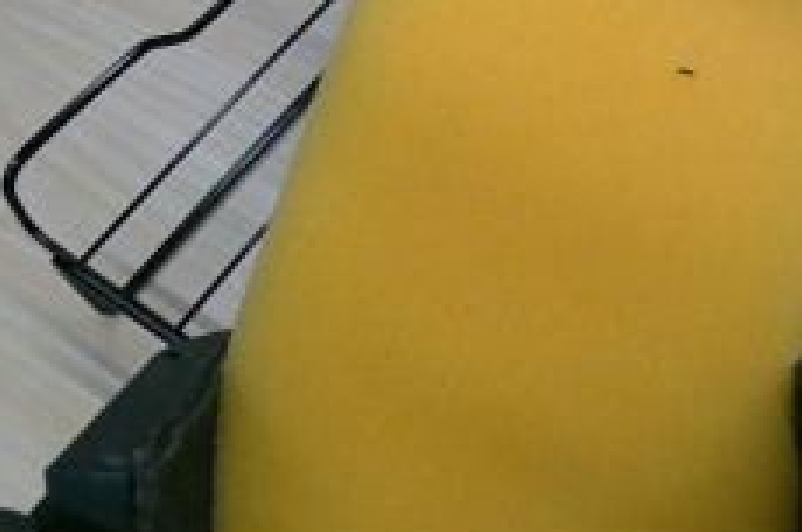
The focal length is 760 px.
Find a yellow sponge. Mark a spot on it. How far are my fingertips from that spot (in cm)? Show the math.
Where the fingertips would meet: at (486, 376), depth ≈ 11.2 cm
Yellow sponge: at (565, 253), depth ≈ 8.7 cm
Forward = object depth - fingertip depth = 8.7 - 11.2 = -2.5 cm
Right of the fingertips ≈ 0.7 cm
Down from the fingertips ≈ -1.5 cm
Straight-line distance = sqrt(forward^2 + right^2 + down^2) = sqrt((-2.5)^2 + 0.7^2 + (-1.5)^2) = 3.0 cm
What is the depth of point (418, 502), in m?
0.086
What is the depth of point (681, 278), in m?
0.087
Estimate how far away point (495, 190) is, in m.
0.087
